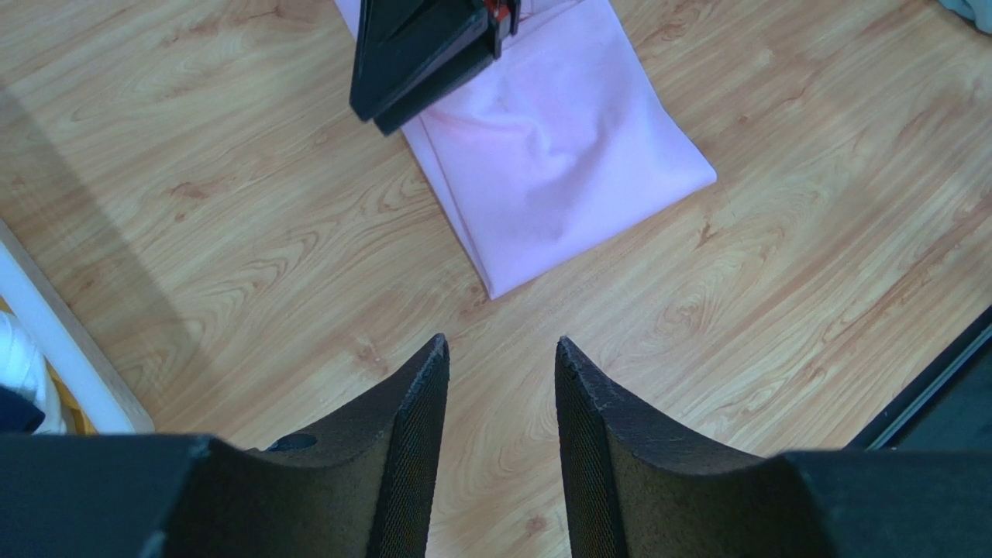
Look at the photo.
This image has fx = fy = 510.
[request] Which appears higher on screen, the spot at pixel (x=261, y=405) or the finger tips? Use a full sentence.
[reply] In the 2D image, the finger tips appear higher than the spot at pixel (x=261, y=405).
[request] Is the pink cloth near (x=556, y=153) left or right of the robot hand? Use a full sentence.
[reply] The pink cloth near (x=556, y=153) lies to the gripper's right.
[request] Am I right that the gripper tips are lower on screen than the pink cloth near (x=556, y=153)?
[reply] Yes.
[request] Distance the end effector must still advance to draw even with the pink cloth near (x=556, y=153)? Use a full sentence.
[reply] Projected onto the approach axis, the distance from the fingertips to the pink cloth near (x=556, y=153) comes to 0.245 m.
